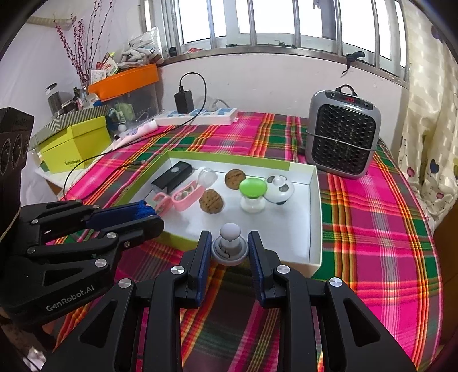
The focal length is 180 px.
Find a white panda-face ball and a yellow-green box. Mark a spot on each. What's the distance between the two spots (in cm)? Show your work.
White panda-face ball: at (280, 189), depth ≈ 21.7 cm
Yellow-green box: at (86, 138), depth ≈ 35.5 cm
Offset in the image plane ≈ 48.0 cm
Depth offset = 35.5 - 21.7 = 13.8 cm
Distance = √(offset in the image plane² + depth offset²) = √(48.0² + 13.8²) = 49.9 cm
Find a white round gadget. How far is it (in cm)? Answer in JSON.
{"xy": [229, 248], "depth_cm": 10.6}
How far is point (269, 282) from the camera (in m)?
0.072
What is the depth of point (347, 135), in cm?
20.4
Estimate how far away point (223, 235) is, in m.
0.102
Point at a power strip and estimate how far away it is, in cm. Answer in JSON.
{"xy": [223, 116], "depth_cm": 42.4}
